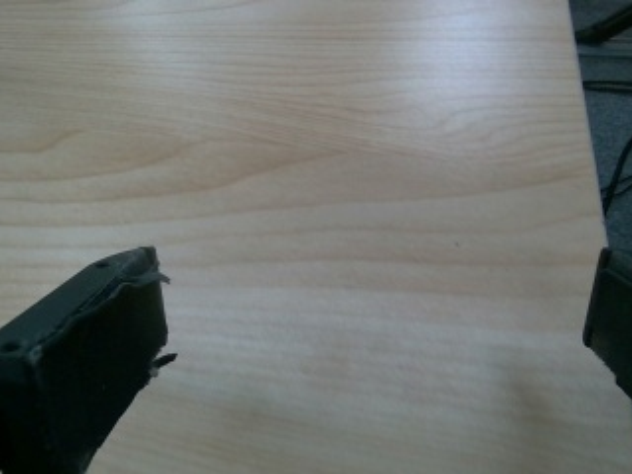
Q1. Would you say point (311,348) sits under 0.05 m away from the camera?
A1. No

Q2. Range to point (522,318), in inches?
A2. 4.7 in

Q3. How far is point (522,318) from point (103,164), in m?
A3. 0.156 m

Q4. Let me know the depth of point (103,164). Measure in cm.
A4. 16.8 cm

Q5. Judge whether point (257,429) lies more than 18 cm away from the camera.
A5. No

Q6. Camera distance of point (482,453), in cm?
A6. 10.3 cm

